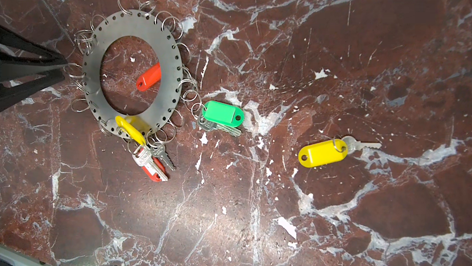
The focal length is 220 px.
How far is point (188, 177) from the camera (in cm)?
27.2
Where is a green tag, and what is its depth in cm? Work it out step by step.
Location: (222, 113)
Edges: (205, 108), (243, 119)
Apparent size = √((243 - 205)² + (119 - 108)²) = 40 px
Actual size ≈ 4.4 cm
Distance from the camera = focal length · actual size / apparent size = 220 · 4.4 / 40 = 24.2 cm
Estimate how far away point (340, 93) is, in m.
0.230
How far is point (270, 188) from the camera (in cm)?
25.2
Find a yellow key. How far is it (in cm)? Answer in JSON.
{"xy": [320, 153], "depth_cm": 23.4}
